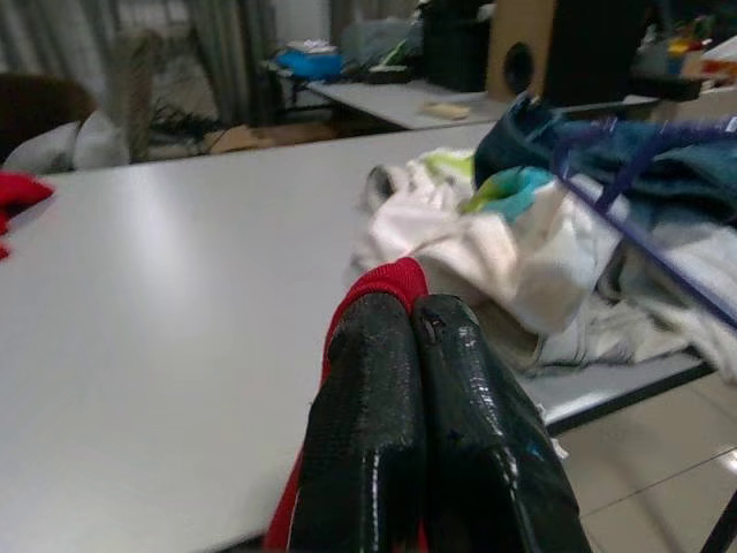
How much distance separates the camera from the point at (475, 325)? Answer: 3 inches.
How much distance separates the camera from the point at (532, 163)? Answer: 14 inches.
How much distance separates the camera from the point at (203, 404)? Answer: 12 inches.
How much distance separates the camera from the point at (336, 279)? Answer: 17 inches.
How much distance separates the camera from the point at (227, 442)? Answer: 11 inches.
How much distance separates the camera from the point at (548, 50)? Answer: 39 inches.
